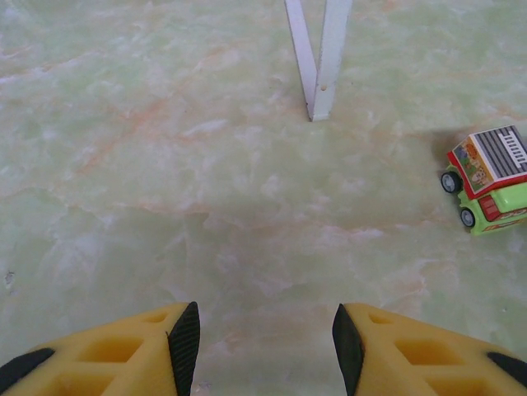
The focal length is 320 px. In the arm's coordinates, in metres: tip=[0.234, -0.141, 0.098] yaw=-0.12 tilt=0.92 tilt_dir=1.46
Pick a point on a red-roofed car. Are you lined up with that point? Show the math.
Red-roofed car: at (490, 176)
Going straight down, the gripper lands at: (269, 316)
Offset right in the image: about 0.110 m
Offset up in the image: about 0.065 m
Image right, in the arm's axes = (cos(yaw), sin(yaw)) = (cos(-0.12), sin(-0.12)) = (0.993, -0.120)
Image up, in the arm's axes = (-sin(yaw), cos(yaw)) = (0.120, 0.993)
Move = offset right * image right + offset up * image up = 0.110 * (0.993, -0.120) + 0.065 * (0.120, 0.993) = (0.117, 0.051) m
Goal = tip + move = (0.234, -0.141) + (0.117, 0.051) = (0.351, -0.090) m
Length of the move = sqrt(0.117^2 + 0.051^2) = 0.128 m
Lined up (within 0.02 m)? 0.128 >= 0.02, so no
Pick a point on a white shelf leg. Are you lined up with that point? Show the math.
White shelf leg: at (323, 62)
Going straight down, the gripper lands at: (269, 316)
Offset right in the image: about 0.027 m
Offset up in the image: about 0.119 m
Image right, in the arm's axes = (cos(yaw), sin(yaw)) = (cos(-0.12), sin(-0.12)) = (0.993, -0.120)
Image up, in the arm's axes = (-sin(yaw), cos(yaw)) = (0.120, 0.993)
Move = offset right * image right + offset up * image up = 0.027 * (0.993, -0.120) + 0.119 * (0.120, 0.993) = (0.041, 0.115) m
Goal = tip + move = (0.234, -0.141) + (0.041, 0.115) = (0.275, -0.026) m
Length of the move = sqrt(0.041^2 + 0.115^2) = 0.122 m
Lined up (within 0.02 m)? 0.122 >= 0.02, so no
